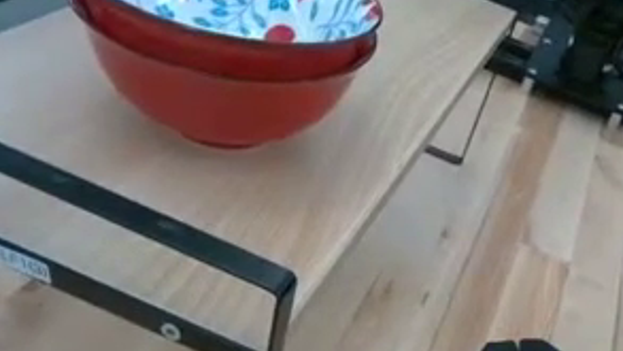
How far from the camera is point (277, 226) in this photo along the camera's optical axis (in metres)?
0.28

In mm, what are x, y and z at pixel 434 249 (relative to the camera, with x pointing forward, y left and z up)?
(521, -94, -57)

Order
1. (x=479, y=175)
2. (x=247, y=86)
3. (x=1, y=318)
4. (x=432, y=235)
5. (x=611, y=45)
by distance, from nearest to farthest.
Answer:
1. (x=247, y=86)
2. (x=1, y=318)
3. (x=432, y=235)
4. (x=479, y=175)
5. (x=611, y=45)

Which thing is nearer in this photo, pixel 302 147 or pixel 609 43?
pixel 302 147

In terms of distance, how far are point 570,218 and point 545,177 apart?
0.195 feet

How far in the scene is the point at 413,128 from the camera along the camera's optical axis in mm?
364

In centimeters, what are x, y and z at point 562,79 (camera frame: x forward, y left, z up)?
(76.7, -28.6, 11.2)

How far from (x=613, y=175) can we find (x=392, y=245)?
0.28m

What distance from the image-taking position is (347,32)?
12.46 inches

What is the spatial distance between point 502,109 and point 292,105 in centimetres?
49.6

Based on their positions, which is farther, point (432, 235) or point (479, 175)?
point (479, 175)

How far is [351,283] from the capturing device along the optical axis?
477 millimetres

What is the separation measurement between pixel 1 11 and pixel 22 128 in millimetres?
2250

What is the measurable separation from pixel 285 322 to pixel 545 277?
34.7 cm

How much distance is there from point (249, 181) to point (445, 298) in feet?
0.74

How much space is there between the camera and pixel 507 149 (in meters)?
0.66

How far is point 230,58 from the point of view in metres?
0.26

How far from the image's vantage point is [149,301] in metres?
0.24

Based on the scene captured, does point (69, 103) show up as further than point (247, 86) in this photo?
Yes

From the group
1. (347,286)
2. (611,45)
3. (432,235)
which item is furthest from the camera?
(611,45)

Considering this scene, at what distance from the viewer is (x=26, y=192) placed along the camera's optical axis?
0.911 feet

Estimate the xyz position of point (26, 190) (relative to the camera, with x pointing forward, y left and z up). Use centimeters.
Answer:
(27.9, 10.1, -0.7)

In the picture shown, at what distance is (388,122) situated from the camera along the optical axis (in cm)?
36.3
